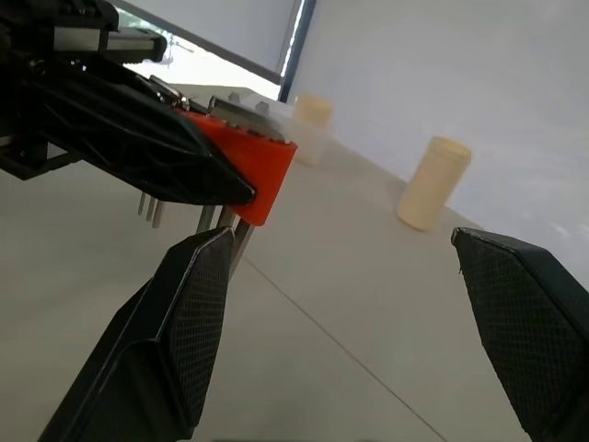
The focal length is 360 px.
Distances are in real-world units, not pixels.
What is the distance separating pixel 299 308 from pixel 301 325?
0.060 feet

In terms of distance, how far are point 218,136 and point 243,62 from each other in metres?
0.858

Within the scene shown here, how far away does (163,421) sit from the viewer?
64mm

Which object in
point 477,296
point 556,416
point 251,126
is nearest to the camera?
point 556,416

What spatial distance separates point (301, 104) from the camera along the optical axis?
0.577 m

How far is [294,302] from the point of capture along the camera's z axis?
1.002ft

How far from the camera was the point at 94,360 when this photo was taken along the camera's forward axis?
0.055 m

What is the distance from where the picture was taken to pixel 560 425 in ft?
0.203

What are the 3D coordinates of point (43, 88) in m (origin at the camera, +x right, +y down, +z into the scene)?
(-0.073, -0.039, 0.105)

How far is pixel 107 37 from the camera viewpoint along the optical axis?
133 millimetres

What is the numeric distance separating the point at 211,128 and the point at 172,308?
0.072 m

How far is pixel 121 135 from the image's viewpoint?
107 mm

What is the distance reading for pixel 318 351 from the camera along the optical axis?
0.269 meters

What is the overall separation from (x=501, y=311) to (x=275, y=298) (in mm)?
236

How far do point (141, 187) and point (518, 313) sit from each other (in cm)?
10.7

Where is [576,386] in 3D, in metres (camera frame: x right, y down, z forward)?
(0.048, 0.028, 0.060)

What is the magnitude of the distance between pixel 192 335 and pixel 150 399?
1.3 cm

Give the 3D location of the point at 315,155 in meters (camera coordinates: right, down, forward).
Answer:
(0.038, -0.103, 0.581)

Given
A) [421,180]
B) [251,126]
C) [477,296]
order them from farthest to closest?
1. [421,180]
2. [251,126]
3. [477,296]

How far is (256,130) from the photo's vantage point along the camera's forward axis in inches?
4.94

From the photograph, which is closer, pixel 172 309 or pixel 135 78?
pixel 172 309

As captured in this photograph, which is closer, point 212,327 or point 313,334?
point 212,327

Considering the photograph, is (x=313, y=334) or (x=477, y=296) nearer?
(x=477, y=296)
